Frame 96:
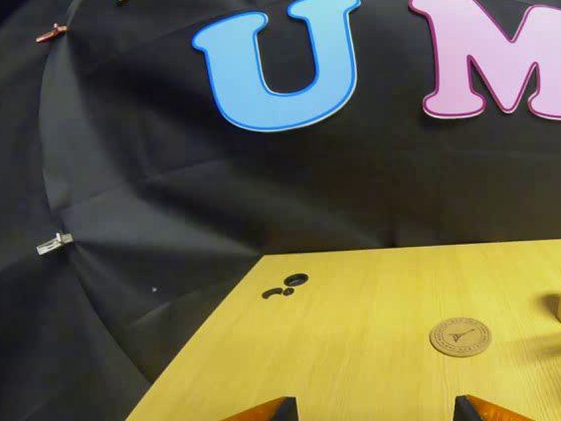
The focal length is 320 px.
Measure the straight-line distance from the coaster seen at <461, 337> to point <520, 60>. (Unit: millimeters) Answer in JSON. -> {"estimate_mm": 580}
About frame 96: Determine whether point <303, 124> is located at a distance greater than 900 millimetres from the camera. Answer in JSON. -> {"estimate": false}
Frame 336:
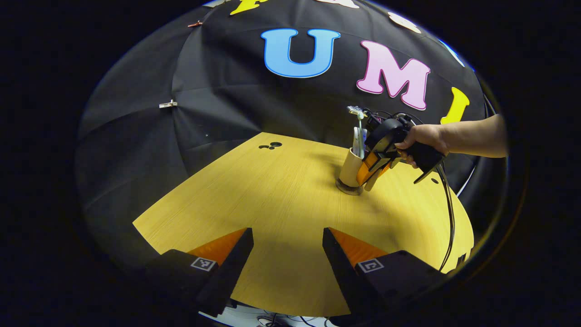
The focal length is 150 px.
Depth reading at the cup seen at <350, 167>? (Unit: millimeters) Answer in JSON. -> {"estimate_mm": 360}
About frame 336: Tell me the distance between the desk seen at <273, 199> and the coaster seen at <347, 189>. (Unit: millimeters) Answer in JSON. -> {"estimate_mm": 205}
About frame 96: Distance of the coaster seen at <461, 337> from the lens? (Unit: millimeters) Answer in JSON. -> {"estimate_mm": 344}
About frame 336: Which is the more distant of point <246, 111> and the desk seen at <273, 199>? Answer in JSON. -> {"estimate": "point <246, 111>"}
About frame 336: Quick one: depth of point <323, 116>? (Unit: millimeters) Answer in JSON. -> {"estimate_mm": 615}
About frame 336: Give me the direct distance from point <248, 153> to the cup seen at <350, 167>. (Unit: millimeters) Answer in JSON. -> {"estimate_mm": 369}
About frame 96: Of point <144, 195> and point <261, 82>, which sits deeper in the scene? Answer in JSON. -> {"estimate": "point <144, 195>"}
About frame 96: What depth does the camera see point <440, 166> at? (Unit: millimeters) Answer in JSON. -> {"estimate_mm": 569}
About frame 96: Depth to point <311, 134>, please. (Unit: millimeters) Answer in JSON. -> {"estimate_mm": 615}
